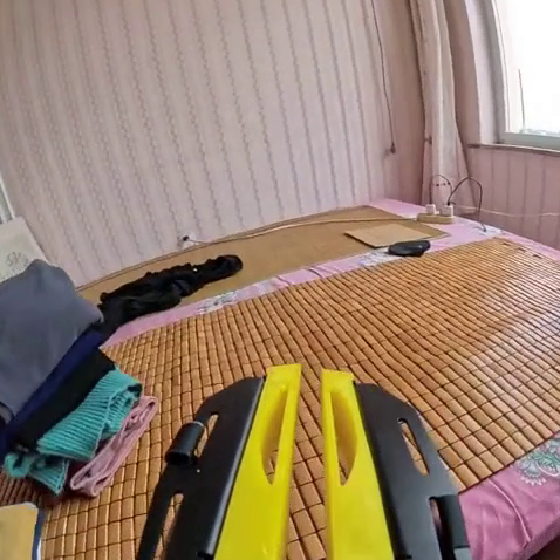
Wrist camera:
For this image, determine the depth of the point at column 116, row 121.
About 154.2 centimetres.
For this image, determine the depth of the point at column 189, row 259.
About 155.8 centimetres.
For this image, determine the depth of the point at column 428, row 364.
About 54.1 centimetres.
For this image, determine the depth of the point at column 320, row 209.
About 196.7 centimetres.
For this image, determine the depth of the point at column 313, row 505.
About 33.3 centimetres.
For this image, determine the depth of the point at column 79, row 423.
About 39.9 centimetres.
